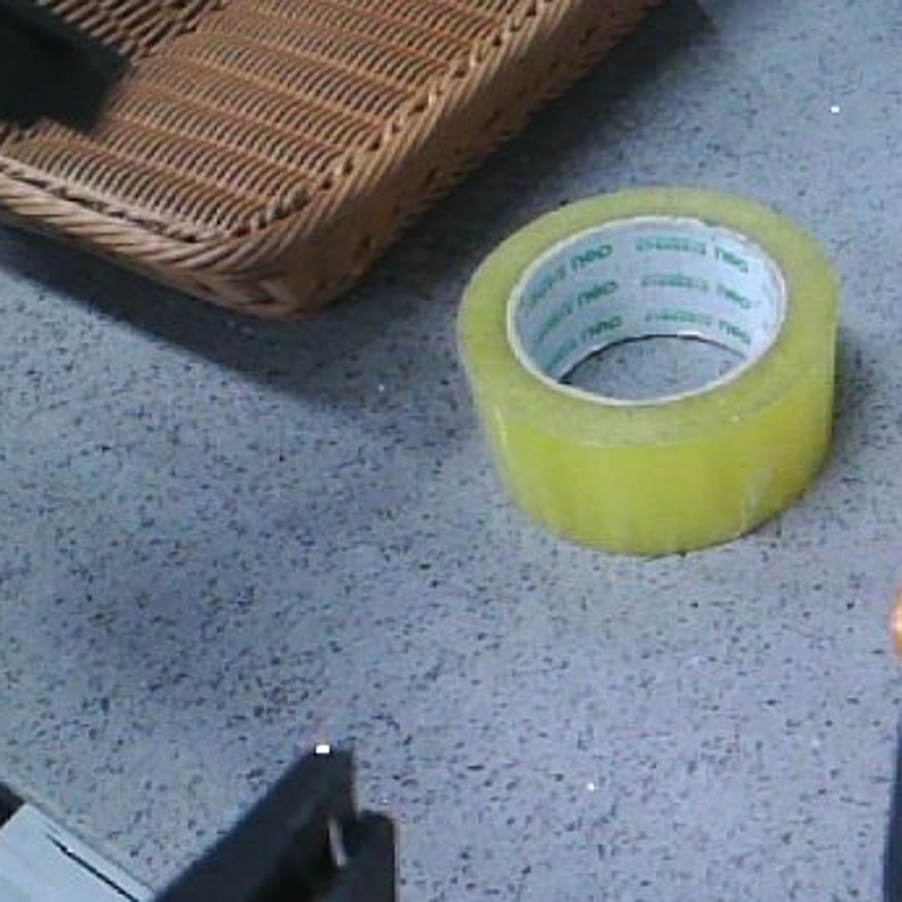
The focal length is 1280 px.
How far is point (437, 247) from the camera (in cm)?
47.8
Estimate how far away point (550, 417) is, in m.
0.349
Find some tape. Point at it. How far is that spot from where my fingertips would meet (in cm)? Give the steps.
Where the fingertips would meet: pixel (639, 832), depth ≈ 11.7 cm
Tape: pixel (675, 471), depth ≈ 34.8 cm
Ahead = object depth - fingertip depth = 34.8 - 11.7 = 23.1 cm
Right of the fingertips ≈ 1.6 cm
Down from the fingertips ≈ -3.4 cm
Straight-line distance = √(ahead² + right² + down²) = √(23.1² + 1.6² + (-3.4)²) = 23.4 cm
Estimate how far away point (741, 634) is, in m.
0.354
